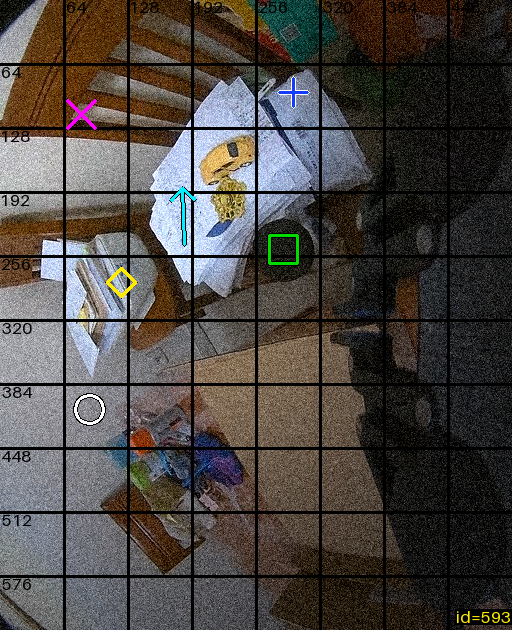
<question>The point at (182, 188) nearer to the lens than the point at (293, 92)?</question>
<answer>no</answer>
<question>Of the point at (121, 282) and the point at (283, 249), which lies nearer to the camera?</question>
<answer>the point at (283, 249)</answer>
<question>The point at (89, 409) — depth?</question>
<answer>about 93.3 cm</answer>
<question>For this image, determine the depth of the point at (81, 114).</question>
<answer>about 37.6 cm</answer>
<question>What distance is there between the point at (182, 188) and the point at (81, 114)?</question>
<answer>about 28.8 cm</answer>
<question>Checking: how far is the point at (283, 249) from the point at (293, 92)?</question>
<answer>about 27.8 cm</answer>
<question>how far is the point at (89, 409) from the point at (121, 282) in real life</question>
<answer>about 56.7 cm</answer>
